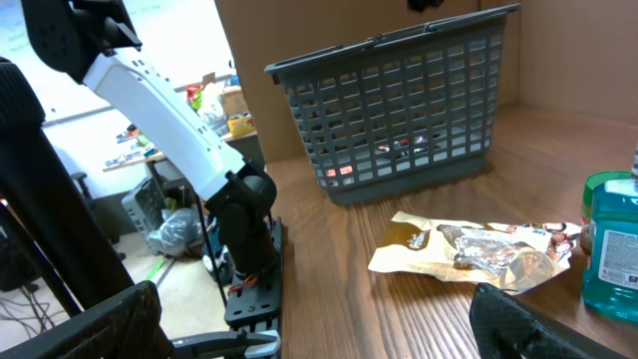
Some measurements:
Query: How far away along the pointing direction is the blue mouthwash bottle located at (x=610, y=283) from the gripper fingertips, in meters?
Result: 0.156 m.
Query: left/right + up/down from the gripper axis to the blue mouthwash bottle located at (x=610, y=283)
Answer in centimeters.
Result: Right 26.8 cm and down 13.7 cm.
